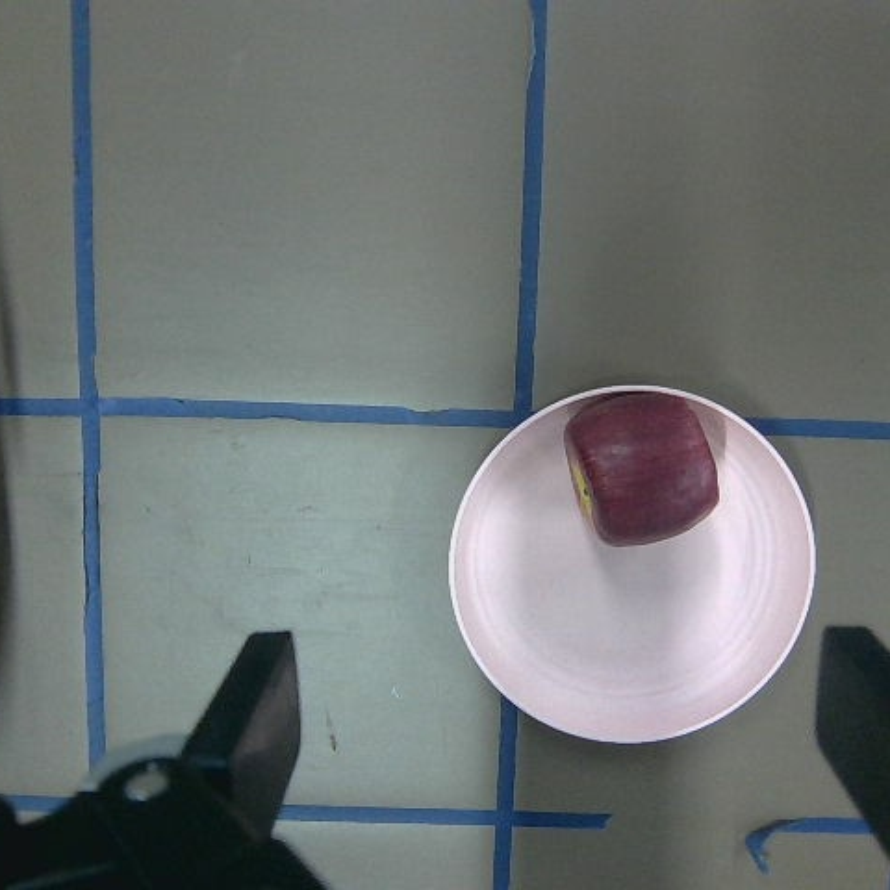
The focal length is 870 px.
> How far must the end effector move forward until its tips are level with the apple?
In the gripper's forward direction, the gap from the tips to the apple measures 25.8 cm.
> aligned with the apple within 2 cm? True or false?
False.
